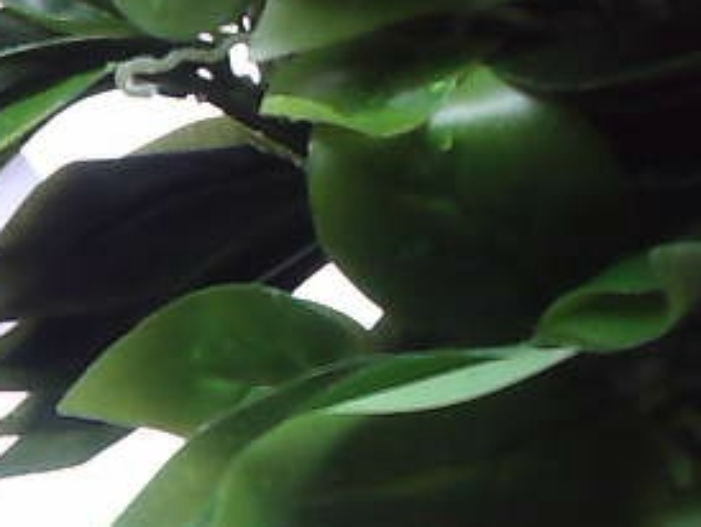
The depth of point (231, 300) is 16.9 centimeters.
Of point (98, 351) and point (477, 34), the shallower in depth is point (477, 34).
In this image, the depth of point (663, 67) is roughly 14.5 centimeters.
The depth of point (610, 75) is 15.3 centimeters.
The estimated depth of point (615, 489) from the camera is 15.8 centimeters.
